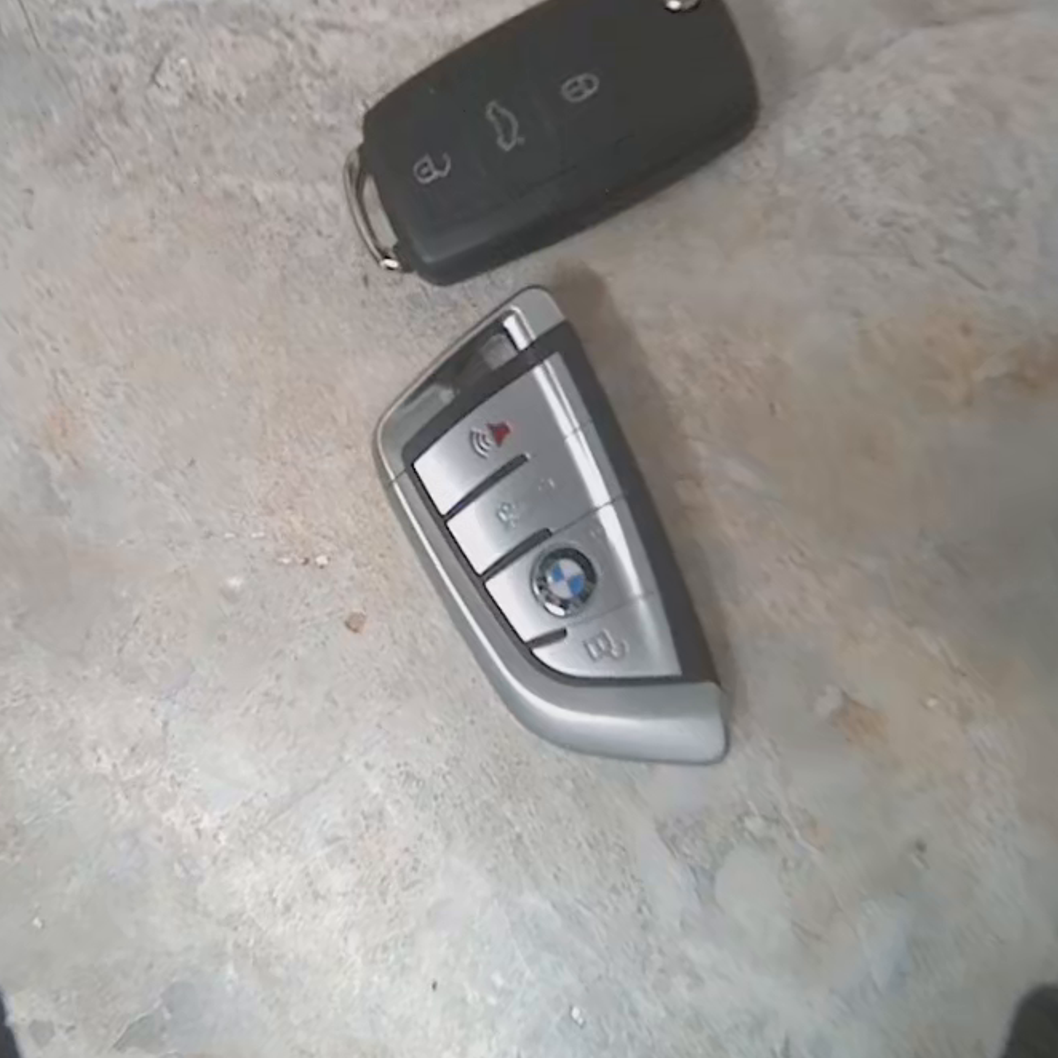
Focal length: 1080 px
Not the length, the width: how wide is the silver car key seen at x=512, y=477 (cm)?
My estimate is 3.8 cm.
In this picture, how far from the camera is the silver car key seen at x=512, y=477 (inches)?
7.2 in, roughly.
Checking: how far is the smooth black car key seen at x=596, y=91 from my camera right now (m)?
Approximately 0.180 m.
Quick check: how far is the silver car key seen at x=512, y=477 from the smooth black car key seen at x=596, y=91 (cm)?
6.2 cm or so.
